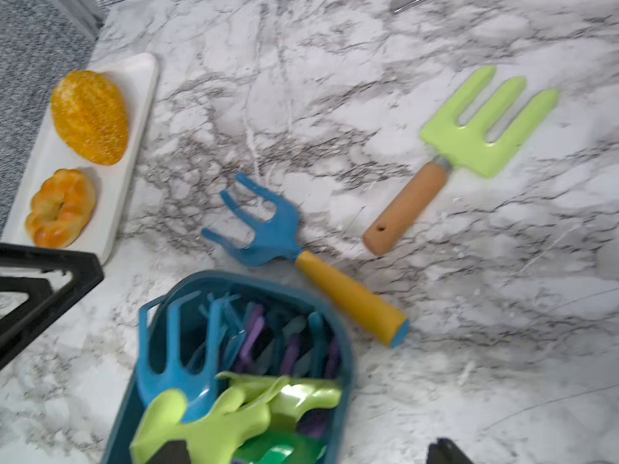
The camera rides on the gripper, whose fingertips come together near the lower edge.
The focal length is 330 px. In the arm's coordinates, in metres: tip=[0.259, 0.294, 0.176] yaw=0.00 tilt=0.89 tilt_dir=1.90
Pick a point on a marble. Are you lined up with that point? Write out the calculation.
Marble: at (590, 279)
Where the gripper would land if it went straight down: (393, 432)
Offset right in the picture: about 0.139 m
Offset up in the picture: about 0.091 m
Picture right, in the arm's axes = (cos(yaw), sin(yaw)) = (cos(0.00), sin(0.00)) = (1.000, 0.000)
Picture up, in the arm's axes = (-sin(yaw), cos(yaw)) = (0.000, 1.000)
Move = offset right * picture right + offset up * picture up = 0.139 * (1.000, 0.000) + 0.091 * (0.000, 1.000) = (0.139, 0.091) m
Goal = tip + move = (0.259, 0.294) + (0.139, 0.091) = (0.398, 0.385) m
Length of the move = sqrt(0.139^2 + 0.091^2) = 0.166 m
Lined up (within 0.02 m)? 0.166 >= 0.02, so no
